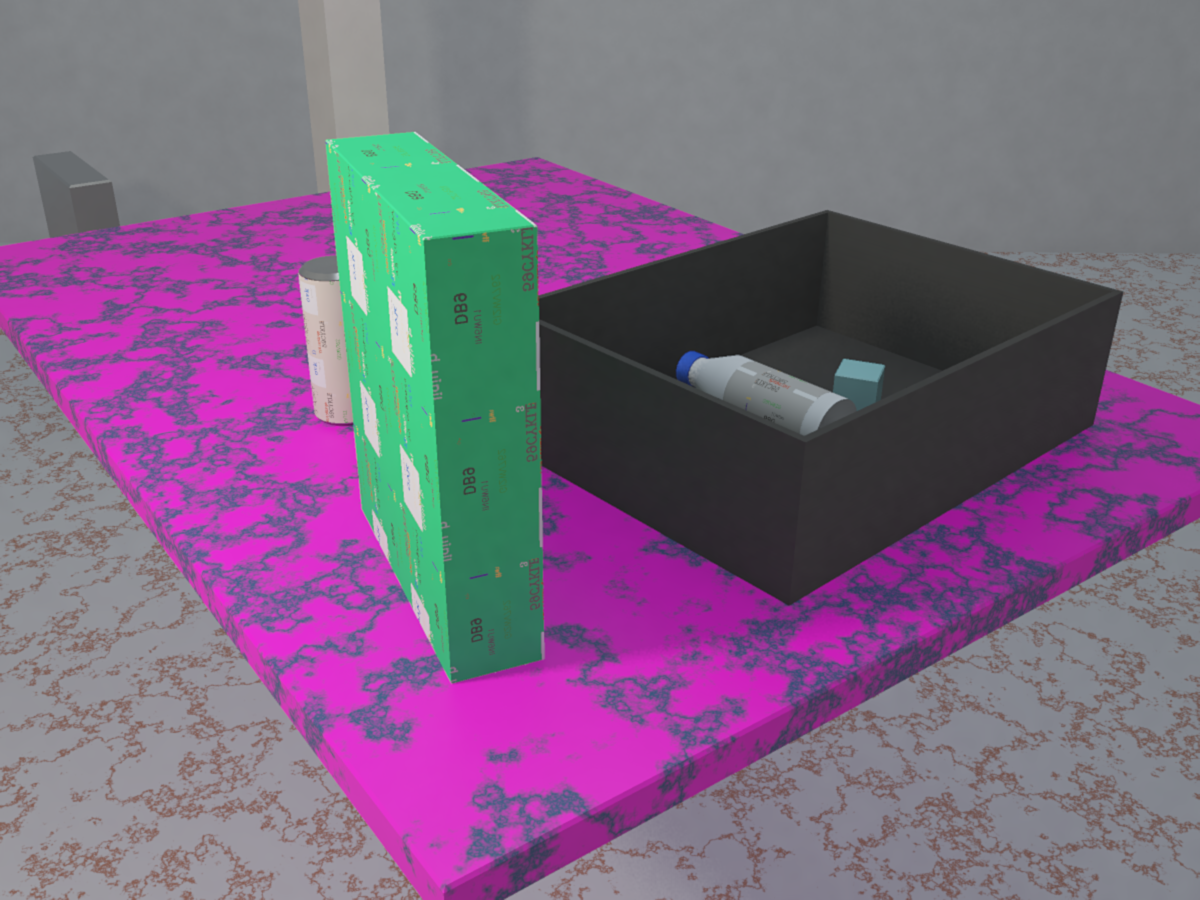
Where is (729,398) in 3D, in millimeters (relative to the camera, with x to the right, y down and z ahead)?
(106, -42, 971)

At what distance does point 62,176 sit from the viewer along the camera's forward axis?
238.8 centimetres

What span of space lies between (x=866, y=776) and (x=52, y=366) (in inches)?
46.33

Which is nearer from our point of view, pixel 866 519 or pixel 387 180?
pixel 387 180

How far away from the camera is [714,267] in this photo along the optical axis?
105.7 cm

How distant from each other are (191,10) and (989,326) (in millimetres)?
3028

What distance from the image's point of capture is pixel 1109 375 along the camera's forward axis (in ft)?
3.613

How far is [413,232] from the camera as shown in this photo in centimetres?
58.6

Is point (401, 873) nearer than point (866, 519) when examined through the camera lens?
No

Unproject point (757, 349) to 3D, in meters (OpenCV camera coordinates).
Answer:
(0.151, -0.097, 1.141)

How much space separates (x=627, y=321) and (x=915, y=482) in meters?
0.296

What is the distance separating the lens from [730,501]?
78.2 centimetres

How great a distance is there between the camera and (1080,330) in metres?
0.924

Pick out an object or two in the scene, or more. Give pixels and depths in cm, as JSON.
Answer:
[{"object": "box", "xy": [445, 392], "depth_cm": 61.2}, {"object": "bottle", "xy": [764, 391], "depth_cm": 94.9}]

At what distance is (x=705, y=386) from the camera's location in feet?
3.256

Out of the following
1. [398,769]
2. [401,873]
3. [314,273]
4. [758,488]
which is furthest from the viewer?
[401,873]

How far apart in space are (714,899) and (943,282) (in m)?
0.832

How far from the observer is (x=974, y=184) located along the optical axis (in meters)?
3.631
